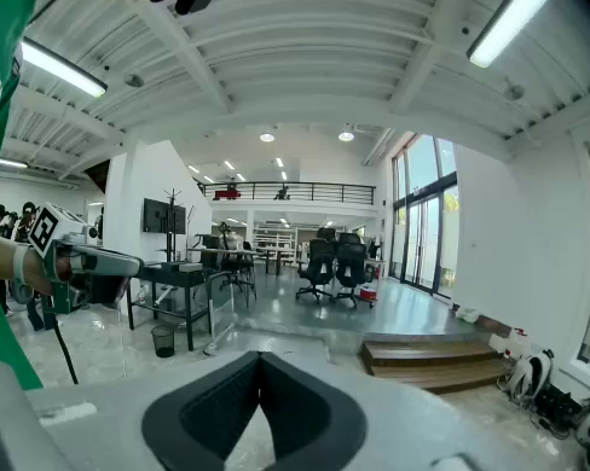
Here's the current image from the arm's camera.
Operator: Please determine whether the spot at pixel column 155, row 231 is closer to the camera than the spot at pixel column 370, row 228.
Robot: yes
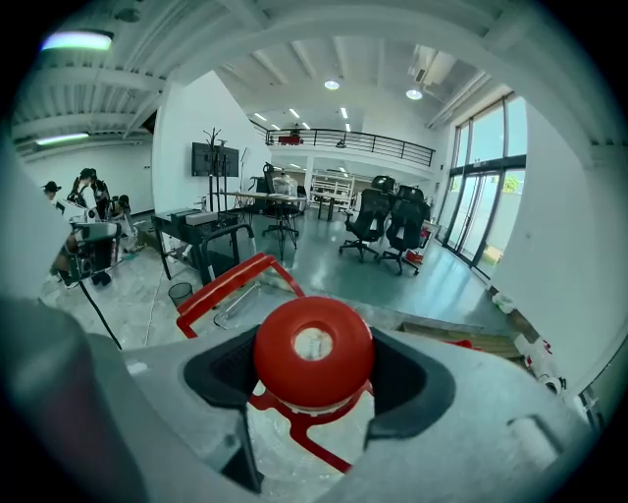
Operator: Please determine whether the spot at pixel column 201, row 178 is closer to the camera than the spot at pixel column 418, row 316.
Robot: no
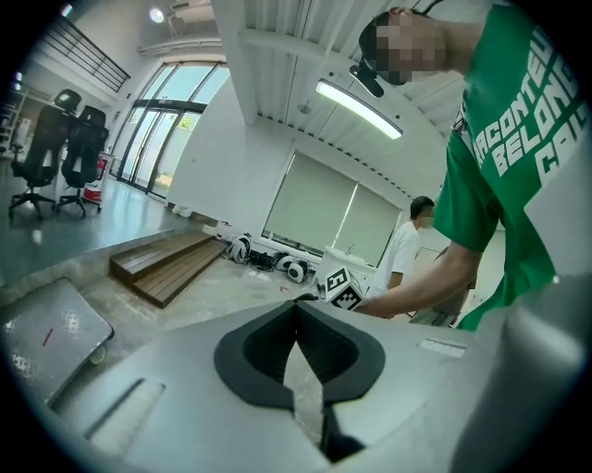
Operator: Please determine whether the spot at pixel column 363, row 209 is closer to the camera than the spot at pixel column 238, row 246.
Robot: no
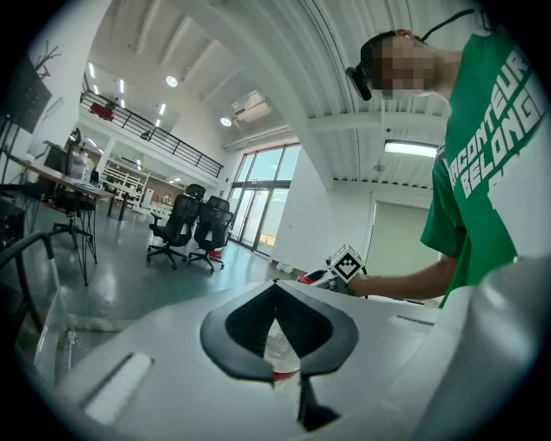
Operator: Please determine whether the spot at pixel column 332, row 227 is closer to the camera than the spot at pixel column 249, row 119.
Robot: yes
